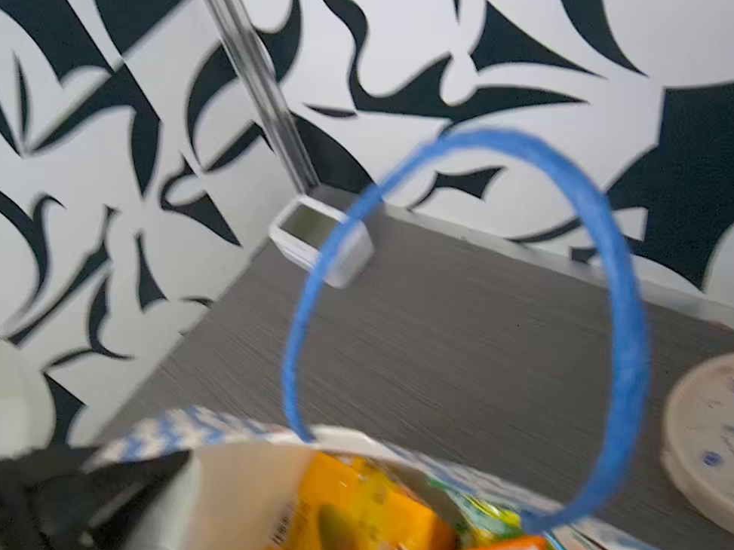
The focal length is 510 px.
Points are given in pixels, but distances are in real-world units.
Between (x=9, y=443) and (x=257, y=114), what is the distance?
66.4 centimetres

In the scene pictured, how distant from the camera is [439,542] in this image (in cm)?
32.0

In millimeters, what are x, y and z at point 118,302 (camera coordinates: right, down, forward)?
(-354, 36, 666)

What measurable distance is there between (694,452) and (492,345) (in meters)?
0.179

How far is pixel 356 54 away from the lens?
0.599 metres

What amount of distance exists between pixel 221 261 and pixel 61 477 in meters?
0.594

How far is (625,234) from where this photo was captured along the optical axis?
538mm

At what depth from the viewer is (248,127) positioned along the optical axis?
751 mm

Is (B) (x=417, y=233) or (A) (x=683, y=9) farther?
(B) (x=417, y=233)

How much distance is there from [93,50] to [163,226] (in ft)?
0.725

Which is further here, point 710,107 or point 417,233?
point 417,233

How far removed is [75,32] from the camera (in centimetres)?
54.2

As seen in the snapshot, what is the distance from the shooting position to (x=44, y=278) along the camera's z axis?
0.581 m

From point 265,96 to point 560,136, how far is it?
40.5 centimetres

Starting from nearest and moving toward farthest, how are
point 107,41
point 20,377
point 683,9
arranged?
point 20,377, point 683,9, point 107,41

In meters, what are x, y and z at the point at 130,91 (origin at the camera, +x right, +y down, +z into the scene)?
(-0.297, -0.212, 0.605)

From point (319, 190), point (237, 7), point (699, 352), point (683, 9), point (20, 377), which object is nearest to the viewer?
point (20, 377)

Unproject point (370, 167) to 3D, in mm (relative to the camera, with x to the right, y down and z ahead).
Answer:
(-4, -136, 726)

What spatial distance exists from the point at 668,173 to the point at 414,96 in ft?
0.816

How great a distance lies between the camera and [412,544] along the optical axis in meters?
0.315

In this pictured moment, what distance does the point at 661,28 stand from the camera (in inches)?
16.03

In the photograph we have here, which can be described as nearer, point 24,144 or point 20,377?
point 20,377

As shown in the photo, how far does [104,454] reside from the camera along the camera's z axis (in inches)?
8.76
